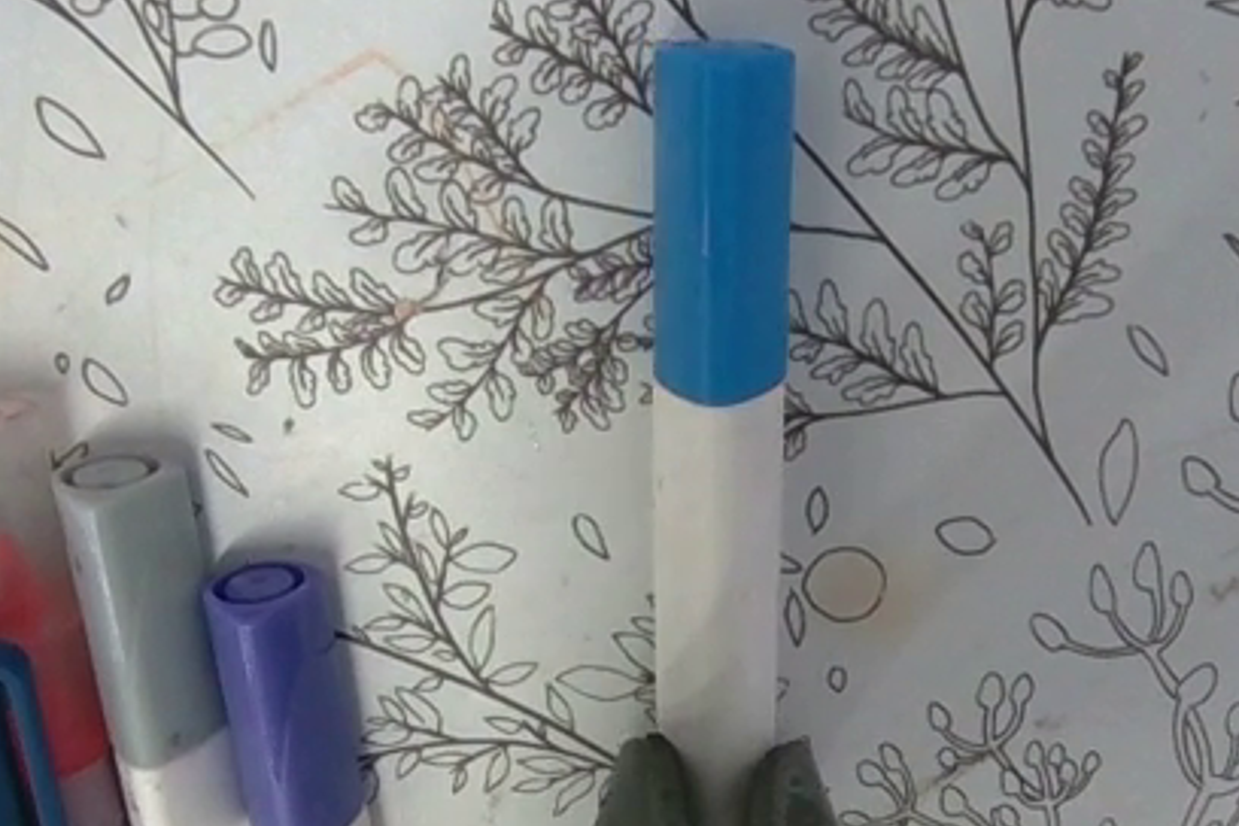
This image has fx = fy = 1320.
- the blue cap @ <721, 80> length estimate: 3.0 cm
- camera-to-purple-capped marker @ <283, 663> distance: 13.2 cm
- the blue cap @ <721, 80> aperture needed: 1.1 cm
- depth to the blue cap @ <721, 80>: 10.5 cm
